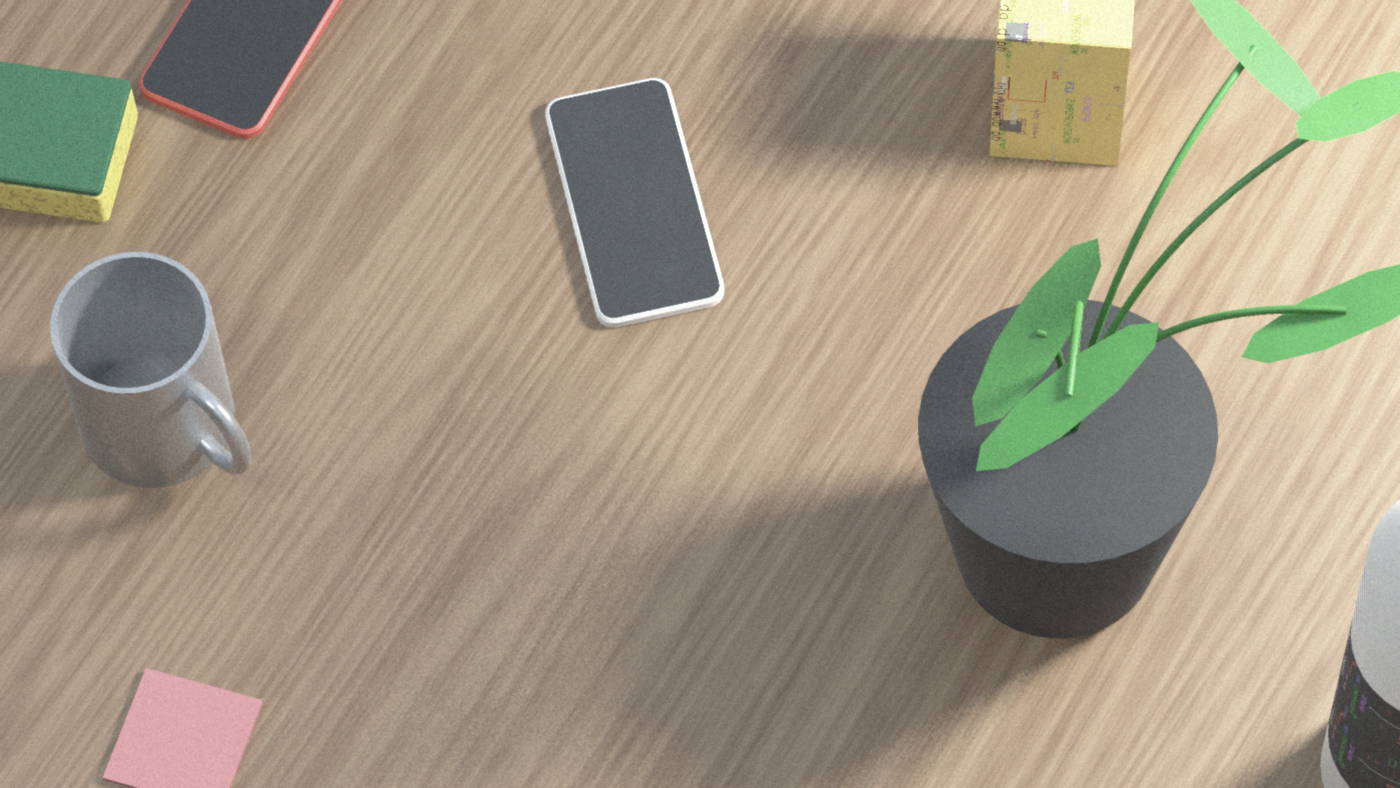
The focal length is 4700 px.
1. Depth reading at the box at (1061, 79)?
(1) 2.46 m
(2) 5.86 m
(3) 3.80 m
1
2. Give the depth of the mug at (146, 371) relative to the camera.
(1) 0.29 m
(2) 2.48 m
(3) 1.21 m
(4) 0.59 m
2
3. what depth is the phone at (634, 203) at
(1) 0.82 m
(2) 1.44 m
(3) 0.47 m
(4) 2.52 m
4
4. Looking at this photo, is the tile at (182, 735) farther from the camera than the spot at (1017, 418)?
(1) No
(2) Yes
2
